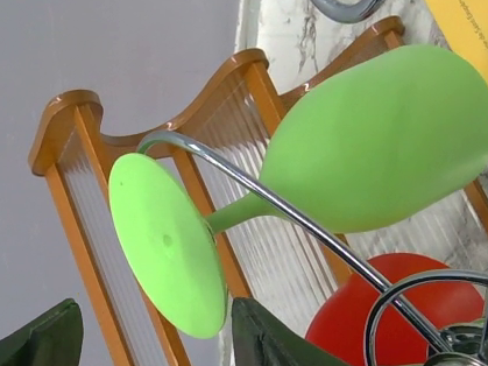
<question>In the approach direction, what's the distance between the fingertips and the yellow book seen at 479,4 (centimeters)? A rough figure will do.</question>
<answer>~28cm</answer>
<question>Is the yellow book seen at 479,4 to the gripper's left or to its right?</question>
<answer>Right</answer>
